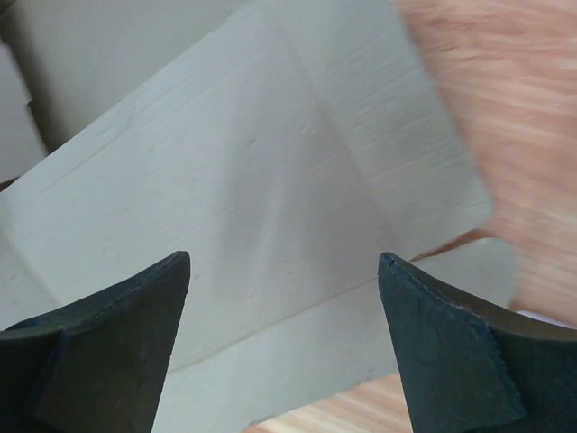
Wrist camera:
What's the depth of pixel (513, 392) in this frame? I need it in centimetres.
6.2 cm
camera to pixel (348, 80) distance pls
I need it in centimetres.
19.0 cm
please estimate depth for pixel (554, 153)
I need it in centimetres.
20.4 cm
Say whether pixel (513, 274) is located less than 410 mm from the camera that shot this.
Yes
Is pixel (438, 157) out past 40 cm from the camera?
No
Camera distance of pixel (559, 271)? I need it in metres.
0.204 m
